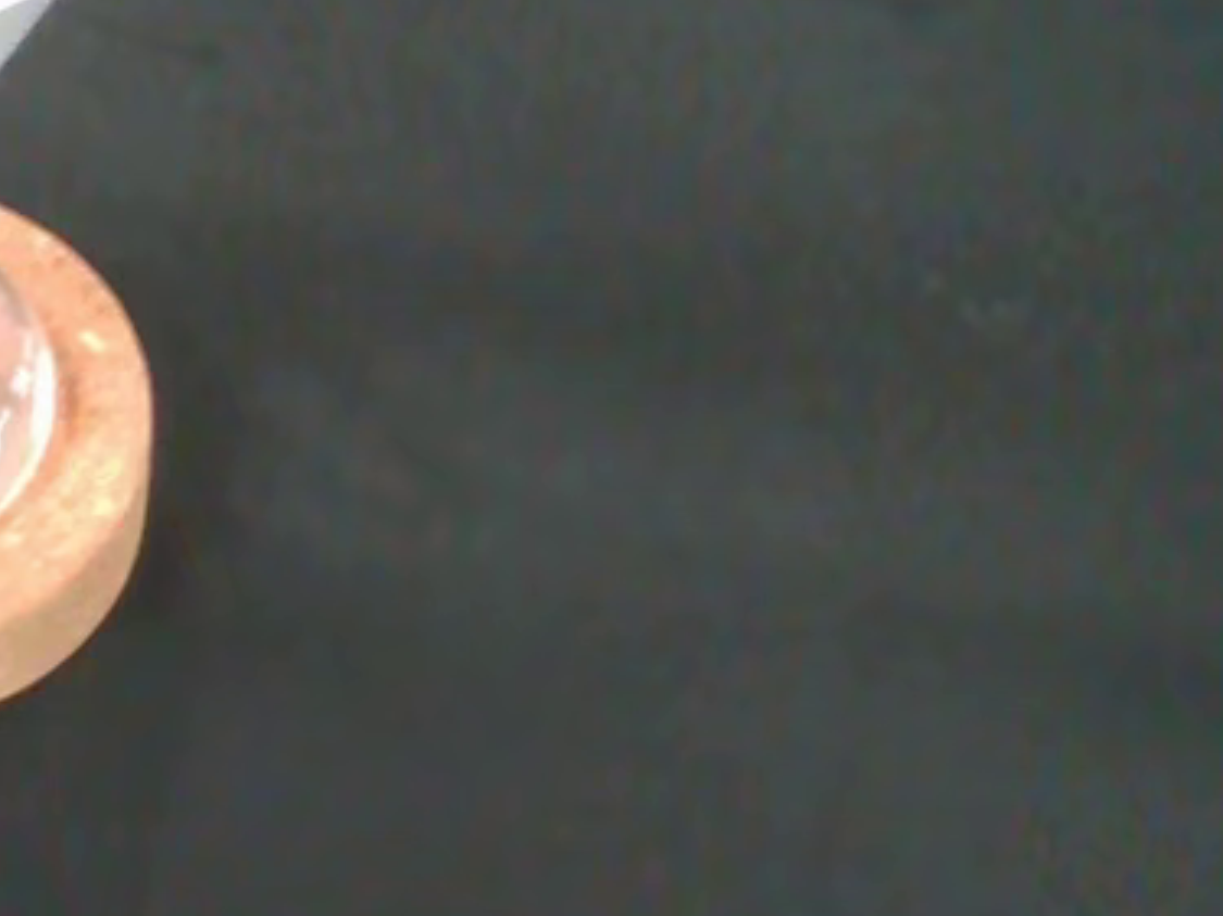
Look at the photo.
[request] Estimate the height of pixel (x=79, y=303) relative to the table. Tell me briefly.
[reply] It's 0.027 metres up.
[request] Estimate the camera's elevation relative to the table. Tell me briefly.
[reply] It's 0.295 metres up.
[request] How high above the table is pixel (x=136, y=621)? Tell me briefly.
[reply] It's 0.000 metres up.
